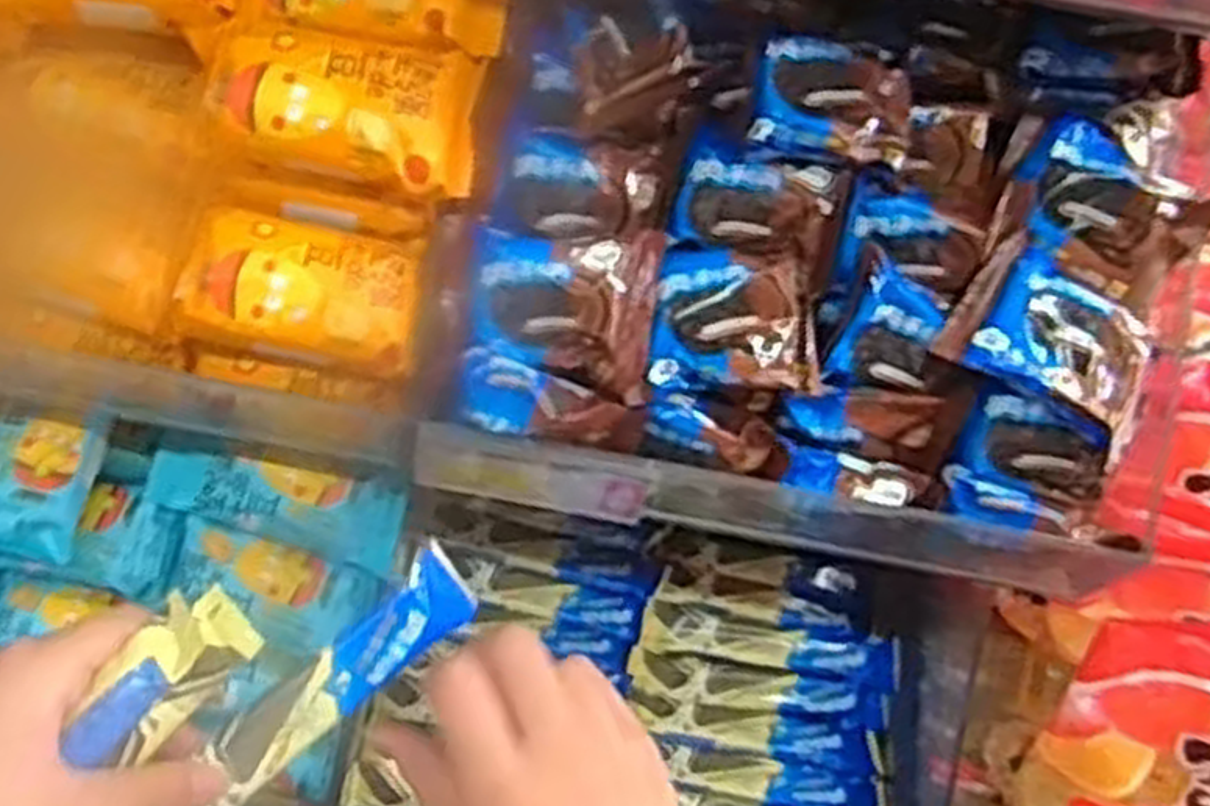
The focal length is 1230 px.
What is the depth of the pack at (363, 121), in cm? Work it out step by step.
Edge pixels: (206, 91), (474, 131)
True size ≈ 10.4 cm
Apparent size = √((474 − 206)² + (131 − 91)²) = 271 px
Distance = focal length × true size ÷ apparent size = 1230 × 10.4 ÷ 271 = 47.2 cm
